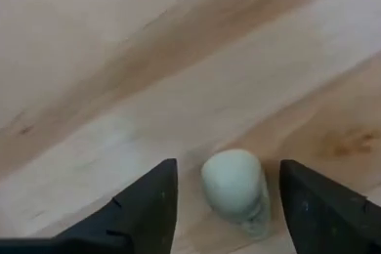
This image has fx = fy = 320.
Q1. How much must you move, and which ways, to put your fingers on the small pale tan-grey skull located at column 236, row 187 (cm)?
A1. right 0.2 / down 0.1 / back 0.7

